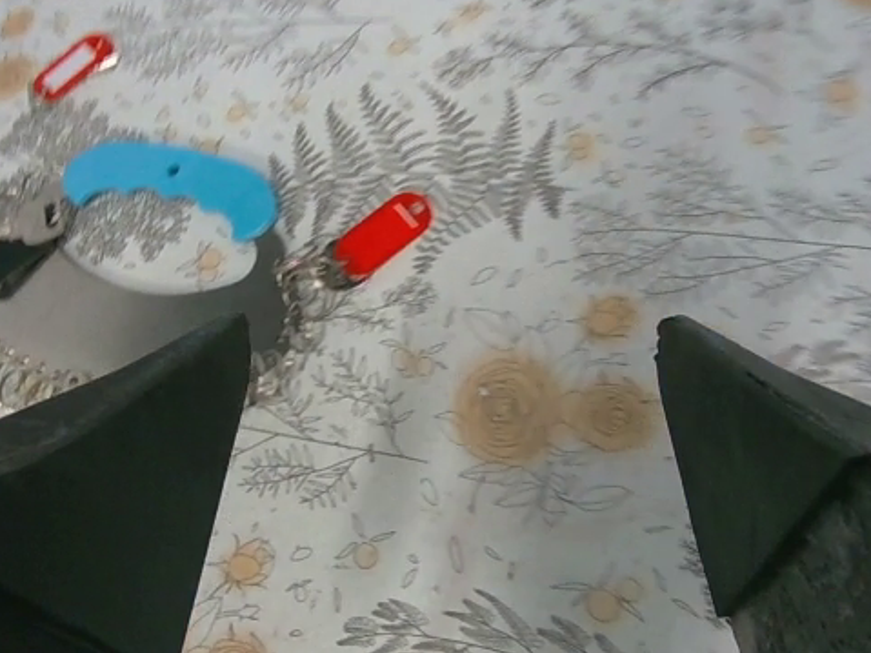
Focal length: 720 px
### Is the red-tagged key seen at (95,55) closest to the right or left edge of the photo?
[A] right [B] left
B

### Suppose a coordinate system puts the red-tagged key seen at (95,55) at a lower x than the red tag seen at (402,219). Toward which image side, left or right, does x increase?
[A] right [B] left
A

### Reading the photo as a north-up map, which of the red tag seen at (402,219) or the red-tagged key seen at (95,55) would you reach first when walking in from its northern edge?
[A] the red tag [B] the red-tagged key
B

